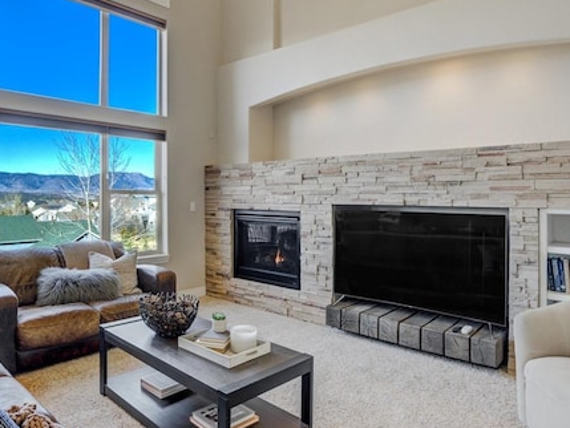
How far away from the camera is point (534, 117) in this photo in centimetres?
388

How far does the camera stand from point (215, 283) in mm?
5448

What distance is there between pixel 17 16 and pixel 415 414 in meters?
4.77

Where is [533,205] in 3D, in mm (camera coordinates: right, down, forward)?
(1844, -75, 3414)

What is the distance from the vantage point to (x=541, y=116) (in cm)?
385

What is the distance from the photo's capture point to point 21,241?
3.82 m

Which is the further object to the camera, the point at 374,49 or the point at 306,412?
the point at 374,49

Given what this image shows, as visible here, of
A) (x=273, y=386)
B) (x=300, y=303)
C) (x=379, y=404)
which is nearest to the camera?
(x=273, y=386)

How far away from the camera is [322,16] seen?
4.90 meters

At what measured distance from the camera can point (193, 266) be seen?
17.7 ft

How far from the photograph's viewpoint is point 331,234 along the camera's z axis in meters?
4.45

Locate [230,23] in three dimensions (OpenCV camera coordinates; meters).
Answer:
(-0.76, -2.62, 5.54)

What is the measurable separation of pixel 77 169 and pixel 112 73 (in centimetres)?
121

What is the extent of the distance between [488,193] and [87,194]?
3878 millimetres

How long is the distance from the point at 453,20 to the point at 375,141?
1.35 metres

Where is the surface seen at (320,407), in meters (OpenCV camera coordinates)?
(0.21, 1.21, 2.71)

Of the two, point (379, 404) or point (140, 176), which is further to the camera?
point (140, 176)

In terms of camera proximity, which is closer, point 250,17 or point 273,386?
point 273,386

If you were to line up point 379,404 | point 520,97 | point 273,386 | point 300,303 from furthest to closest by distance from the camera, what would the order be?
point 300,303 → point 520,97 → point 379,404 → point 273,386

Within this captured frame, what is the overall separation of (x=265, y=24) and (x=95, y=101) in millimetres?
2364

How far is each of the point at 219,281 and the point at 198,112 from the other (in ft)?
7.37

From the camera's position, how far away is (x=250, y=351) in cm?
222

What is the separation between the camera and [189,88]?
525 cm
